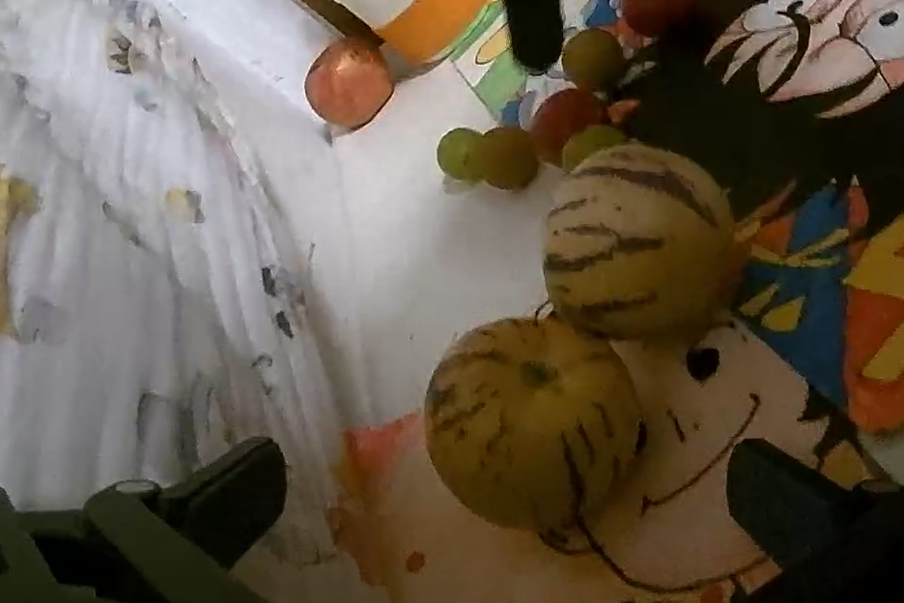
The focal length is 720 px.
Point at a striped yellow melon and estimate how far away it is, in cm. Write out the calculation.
Location: (532, 415)
Edges: (440, 365), (619, 477)
Size in pixels = √((619 − 440)² + (477 − 365)²) = 211 px
Actual size ≈ 5.0 cm
Depth = focal length × actual size ÷ size in pixels = 720 × 5.0 ÷ 211 = 17.1 cm
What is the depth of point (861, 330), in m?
0.148
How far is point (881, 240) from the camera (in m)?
0.158
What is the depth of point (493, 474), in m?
0.155
